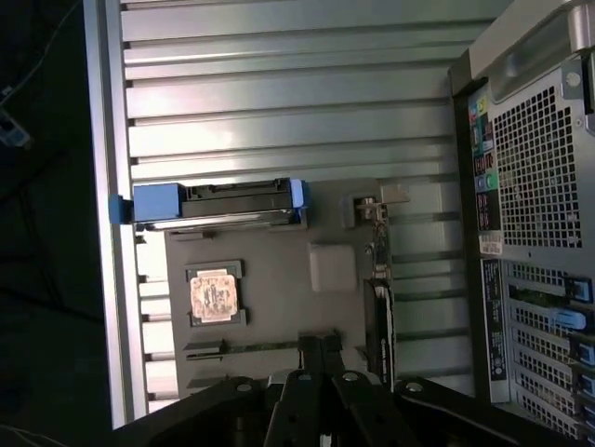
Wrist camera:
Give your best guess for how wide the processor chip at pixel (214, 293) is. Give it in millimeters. Approximately 44 mm.
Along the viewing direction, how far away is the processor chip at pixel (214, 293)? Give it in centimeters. Approximately 34.9 cm.
